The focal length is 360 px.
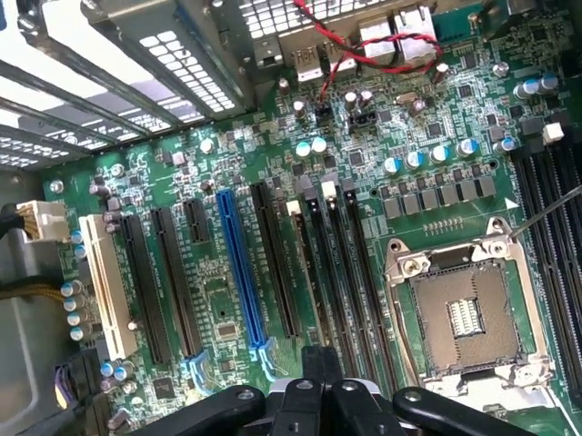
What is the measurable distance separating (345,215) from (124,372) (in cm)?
16.2

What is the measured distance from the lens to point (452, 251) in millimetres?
199

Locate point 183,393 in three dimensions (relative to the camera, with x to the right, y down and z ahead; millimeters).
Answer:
(-66, 105, 218)

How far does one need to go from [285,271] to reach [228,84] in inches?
4.11

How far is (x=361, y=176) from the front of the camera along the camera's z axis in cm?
20.5

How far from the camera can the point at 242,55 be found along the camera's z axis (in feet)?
0.60

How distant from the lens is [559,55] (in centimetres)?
19.3

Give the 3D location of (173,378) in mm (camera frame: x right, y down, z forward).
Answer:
(-72, 96, 219)

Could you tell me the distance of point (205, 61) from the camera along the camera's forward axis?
14.2 cm

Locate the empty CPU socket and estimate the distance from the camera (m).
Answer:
[468, 313], 0.199 m

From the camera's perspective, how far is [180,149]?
217 millimetres

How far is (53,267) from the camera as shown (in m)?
0.22

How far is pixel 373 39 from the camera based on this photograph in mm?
175

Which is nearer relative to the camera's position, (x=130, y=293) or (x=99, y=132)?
(x=99, y=132)

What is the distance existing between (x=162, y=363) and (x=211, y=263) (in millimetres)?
70

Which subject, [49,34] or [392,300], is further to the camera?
[392,300]

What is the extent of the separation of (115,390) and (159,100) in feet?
0.58
